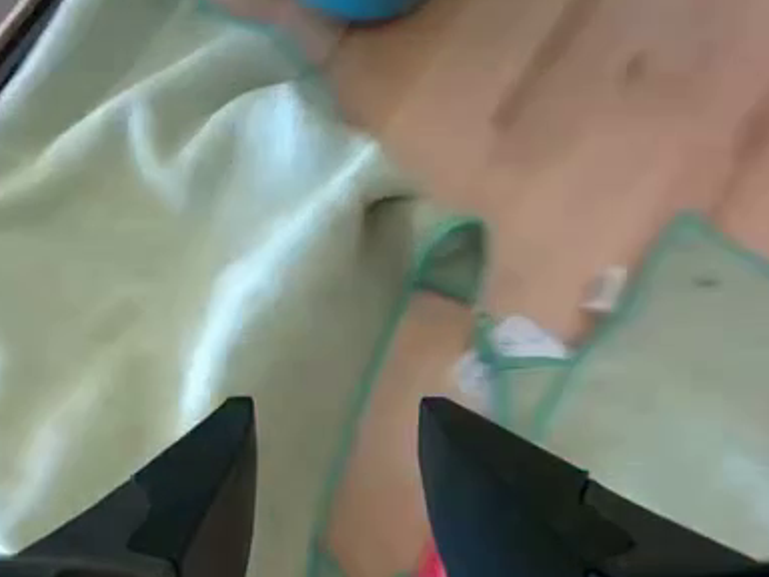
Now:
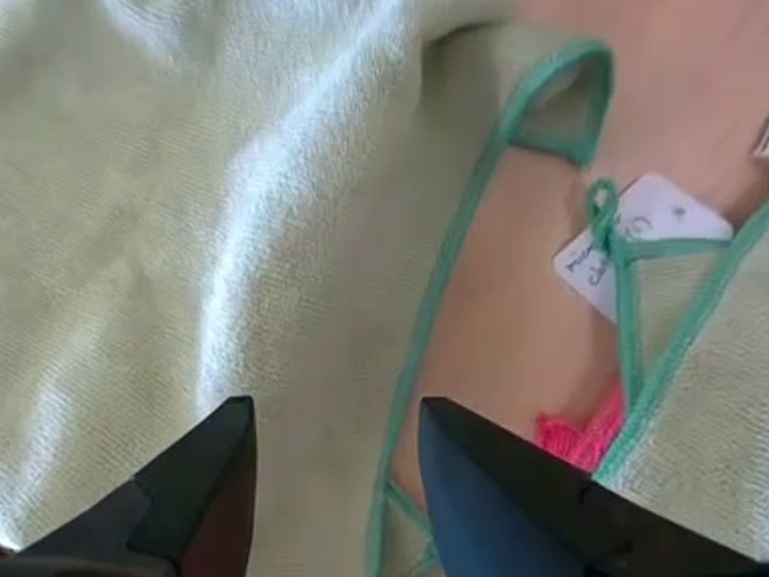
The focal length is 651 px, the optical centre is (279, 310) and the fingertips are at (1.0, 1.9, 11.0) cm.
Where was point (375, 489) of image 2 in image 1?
[307, 554]
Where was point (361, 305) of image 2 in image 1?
[310, 384]
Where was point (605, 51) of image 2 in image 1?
[482, 223]
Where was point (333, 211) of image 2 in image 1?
[294, 309]
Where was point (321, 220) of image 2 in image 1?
[284, 315]
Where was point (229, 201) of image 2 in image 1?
[211, 302]
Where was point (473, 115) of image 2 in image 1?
[394, 257]
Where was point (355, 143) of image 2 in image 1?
[313, 263]
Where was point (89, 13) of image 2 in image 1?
[124, 163]
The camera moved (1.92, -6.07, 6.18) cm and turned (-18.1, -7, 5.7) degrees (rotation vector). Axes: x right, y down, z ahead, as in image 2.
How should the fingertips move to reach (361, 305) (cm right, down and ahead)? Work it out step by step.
Same point in image 1: (310, 384)
Lens distortion: small
Without the rotation = (310, 384) rotated by (18.1, 7, -5.7) degrees = (389, 168)
Shift in y = 168 - 305 = -137 px
Pixels from centre = 168 - 310 = -142 px
Depth = (focal length · move down - pixels from centre · move ahead) / shift = (651 · (-6.07) - (-142) · 6.18) / (-137) = (-3951.57 - (-877.56)) / (-137) = -3074.01 / (-137) = 22.4 cm
Right of the camera = (x - centre x) · depth / focal length = (361 - 279) · 22.4 / 651 = 2.8 cm
Down from the camera = (y - centre y) · depth / focal length = (305 - 310) · 22.4 / 651 = -0.2 cm
From the fingertips = (right, down, depth) - fingertips = (2.8, -0.2, 22.4) - (1.0, 1.9, 11.0) = (1.8, -2.1, 11.4) cm
Between the fingers? no
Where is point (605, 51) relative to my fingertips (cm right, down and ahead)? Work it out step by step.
Same point in image 1: (482, 223)
Lens distortion: small
Without the rotation = (482, 223) rotated by (18.1, 7, -5.7) degrees = (579, -43)
Shift in y = -43 - 51 = -94 px
Pixels from centre = -43 - 310 = -353 px
Depth = (focal length · move down - pixels from centre · move ahead) / shift = (651 · (-6.07) - (-353) · 6.18) / (-94) = (-3951.57 - (-2181.54)) / (-94) = -1770.03 / (-94) = 18.8 cm
Right of the camera = (x - centre x) · depth / focal length = (605 - 279) · 18.8 / 651 = 9.4 cm
Down from the camera = (y - centre y) · depth / focal length = (51 - 310) · 18.8 / 651 = -7.5 cm
From the fingertips = (right, down, depth) - fingertips = (9.4, -7.5, 18.8) - (1.0, 1.9, 11.0) = (8.4, -9.4, 7.8) cm
Between the fingers? no
